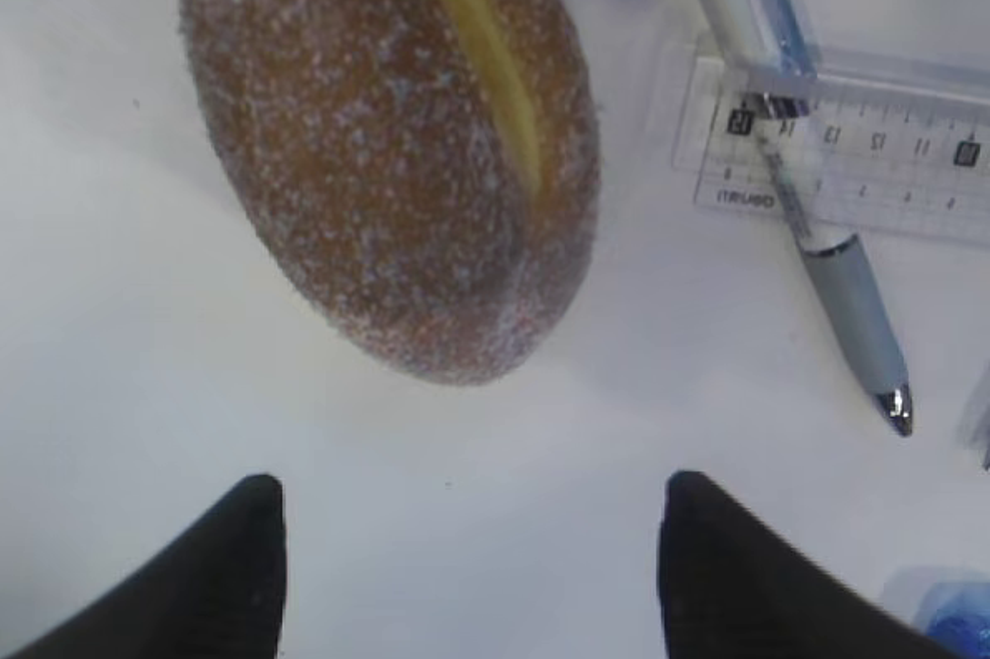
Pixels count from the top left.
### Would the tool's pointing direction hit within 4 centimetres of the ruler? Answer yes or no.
no

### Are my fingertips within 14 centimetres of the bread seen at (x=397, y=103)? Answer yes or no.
yes

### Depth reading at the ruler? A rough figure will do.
18 centimetres

